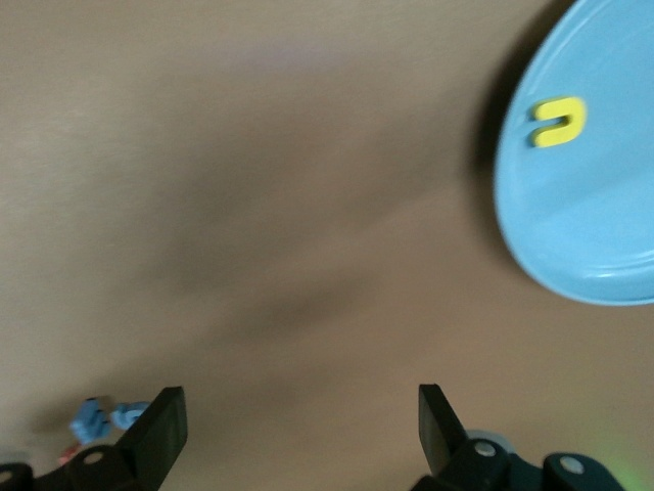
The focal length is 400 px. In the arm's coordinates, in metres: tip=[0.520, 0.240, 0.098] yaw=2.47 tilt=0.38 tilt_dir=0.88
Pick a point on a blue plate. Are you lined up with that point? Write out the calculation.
Blue plate: pixel (602, 195)
Where the gripper would land: (311, 264)
Error right in the picture ~ 0.173 m
Error up in the picture ~ 0.046 m
Picture right, in the arm's axes = (cos(yaw), sin(yaw)) = (cos(2.47), sin(2.47)) = (-0.783, 0.622)
Picture up, in the arm's axes = (-sin(yaw), cos(yaw)) = (-0.622, -0.783)
Move = error right * picture right + error up * picture up = 0.173 * (-0.783, 0.622) + 0.046 * (-0.622, -0.783) = (-0.164, 0.072) m
Goal = tip + move = (0.520, 0.240) + (-0.164, 0.072) = (0.356, 0.312) m
Distance to move = sqrt((-0.164)**2 + 0.072**2) = 0.179 m
Lined up (within 0.02 m)? 0.179 >= 0.02, so no
